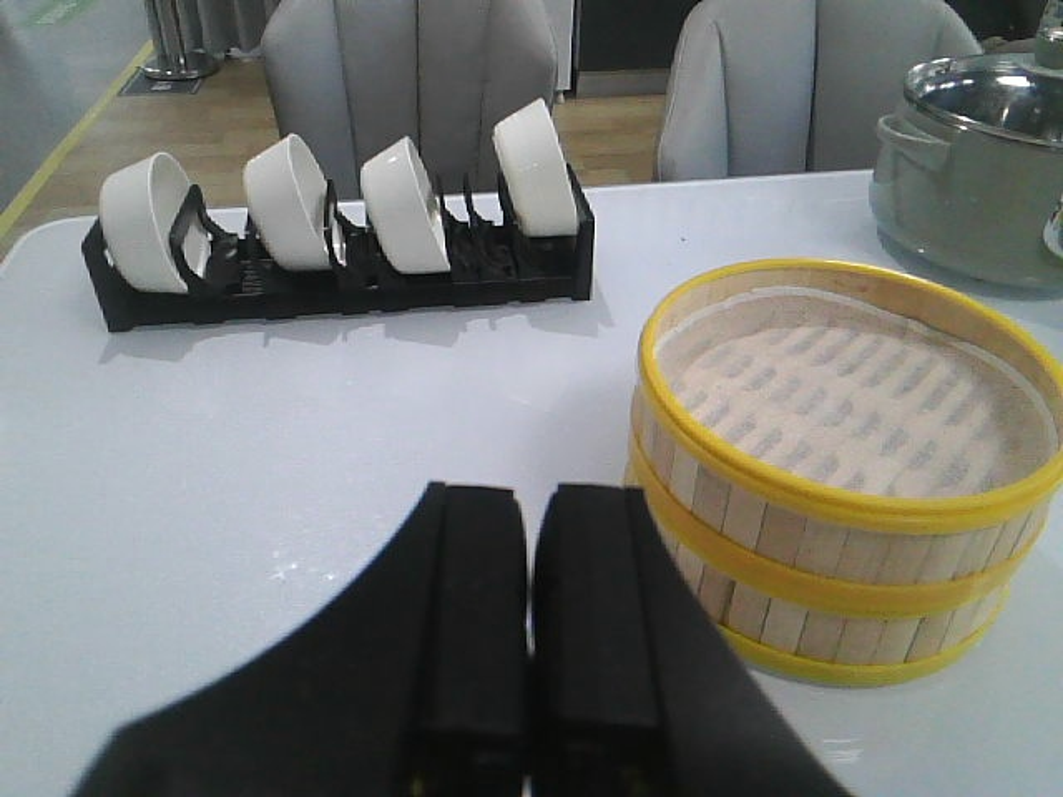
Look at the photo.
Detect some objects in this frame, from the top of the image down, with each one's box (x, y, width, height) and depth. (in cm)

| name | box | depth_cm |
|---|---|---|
| gray upholstered chair | [262, 0, 294, 198] | 140.0 |
| gray upholstered chair | [656, 0, 324, 181] | 102.4 |
| gray cooking pot | [870, 55, 193, 232] | 67.9 |
| black dish rack | [81, 168, 514, 164] | 71.6 |
| round wooden basket | [629, 259, 434, 427] | 41.2 |

